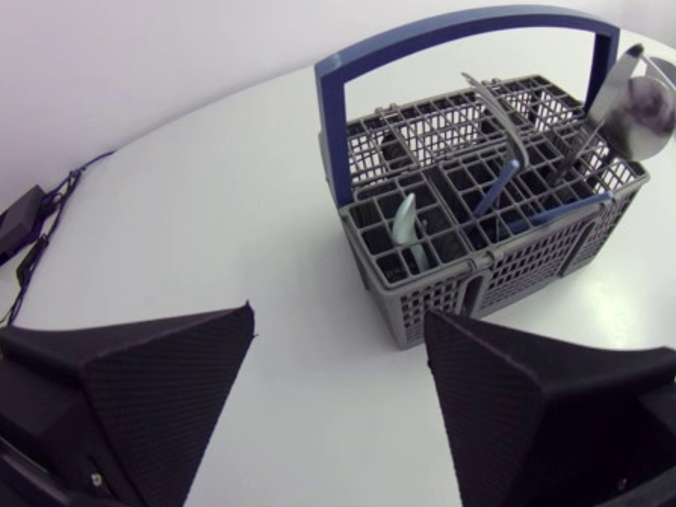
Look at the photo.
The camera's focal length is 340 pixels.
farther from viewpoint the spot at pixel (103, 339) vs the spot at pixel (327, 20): the spot at pixel (327, 20)
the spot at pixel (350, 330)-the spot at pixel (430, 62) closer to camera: the spot at pixel (350, 330)
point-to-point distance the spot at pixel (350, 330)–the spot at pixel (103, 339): 249mm
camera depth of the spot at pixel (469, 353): 68mm
